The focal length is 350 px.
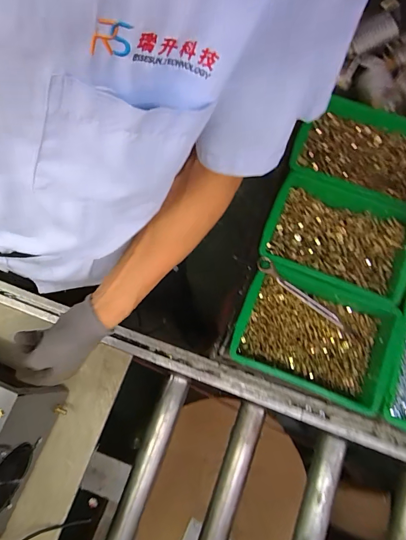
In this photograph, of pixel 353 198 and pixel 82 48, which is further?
pixel 353 198

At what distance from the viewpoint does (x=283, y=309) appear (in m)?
0.623

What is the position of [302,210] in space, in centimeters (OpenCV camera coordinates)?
(18.7, -11.1, 67.1)

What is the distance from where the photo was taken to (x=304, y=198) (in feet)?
2.211

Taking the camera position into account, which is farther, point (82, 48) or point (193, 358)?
point (193, 358)

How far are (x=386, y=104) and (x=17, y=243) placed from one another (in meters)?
0.683

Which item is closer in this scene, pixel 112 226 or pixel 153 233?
pixel 112 226

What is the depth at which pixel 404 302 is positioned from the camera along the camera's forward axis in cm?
57.9

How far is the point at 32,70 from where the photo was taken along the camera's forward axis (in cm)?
18.6

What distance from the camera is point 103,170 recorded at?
272 mm

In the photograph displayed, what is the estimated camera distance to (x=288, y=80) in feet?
0.906

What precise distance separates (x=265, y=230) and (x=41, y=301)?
44.2 centimetres

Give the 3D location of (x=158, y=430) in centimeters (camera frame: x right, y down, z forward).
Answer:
(-8.0, 28.9, 60.5)

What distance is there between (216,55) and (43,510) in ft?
2.224

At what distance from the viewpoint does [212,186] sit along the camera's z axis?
395mm

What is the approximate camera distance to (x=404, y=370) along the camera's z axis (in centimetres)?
56.2

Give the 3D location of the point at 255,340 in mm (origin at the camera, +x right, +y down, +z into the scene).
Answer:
(92, 124, 605)

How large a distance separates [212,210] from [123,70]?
209 millimetres

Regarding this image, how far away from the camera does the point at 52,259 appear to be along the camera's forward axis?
1.369 ft

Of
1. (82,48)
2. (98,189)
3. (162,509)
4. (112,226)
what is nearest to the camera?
(82,48)

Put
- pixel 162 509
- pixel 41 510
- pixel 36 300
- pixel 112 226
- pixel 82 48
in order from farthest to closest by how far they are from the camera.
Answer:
1. pixel 162 509
2. pixel 36 300
3. pixel 41 510
4. pixel 112 226
5. pixel 82 48

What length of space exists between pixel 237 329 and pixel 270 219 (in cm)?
20.6

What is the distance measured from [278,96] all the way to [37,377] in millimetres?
442
